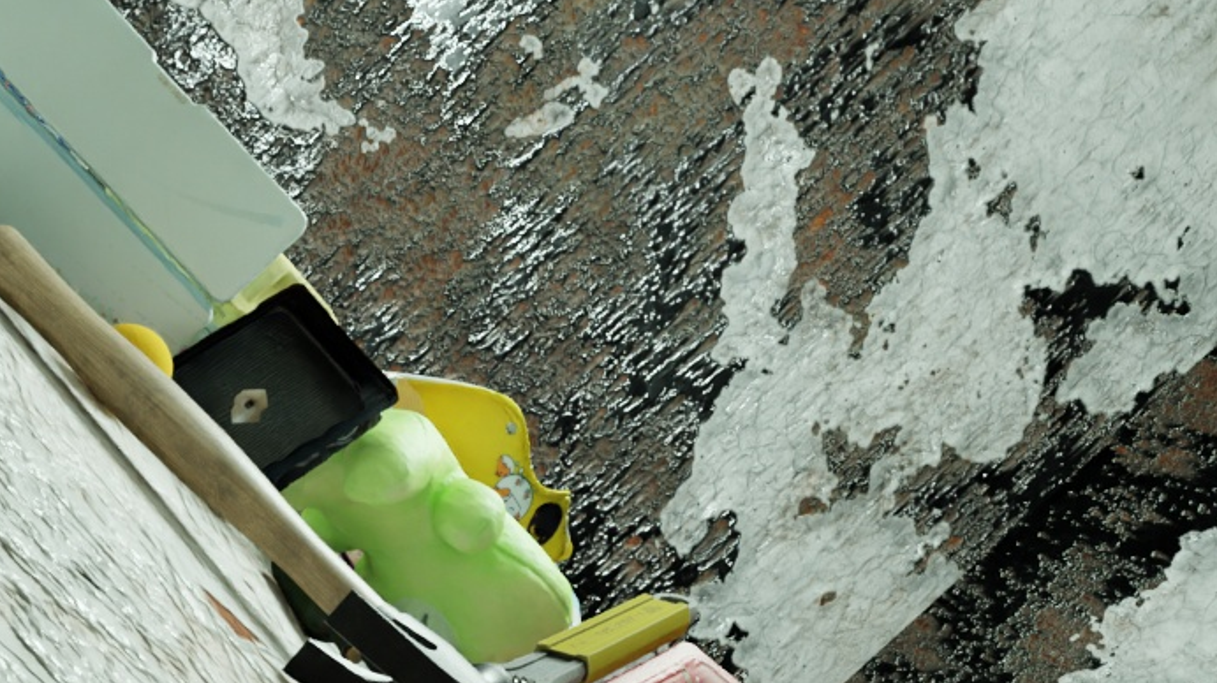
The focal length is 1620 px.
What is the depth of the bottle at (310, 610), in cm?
73.7
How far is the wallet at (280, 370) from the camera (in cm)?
82.6
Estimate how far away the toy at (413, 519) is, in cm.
91.5
